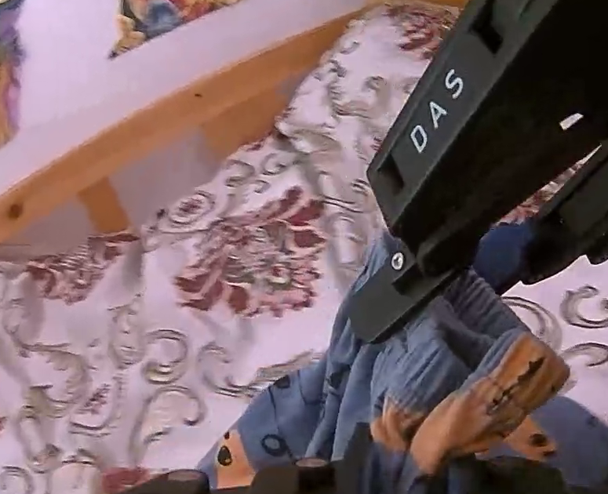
The depth at point (112, 187) is 29 inches.
Measured in 3D, the distance from point (256, 270) to point (221, 81) is 14 inches.
The range from the camera to point (221, 81) is 30 inches.
The picture puts point (227, 410) at a depth of 16 inches.
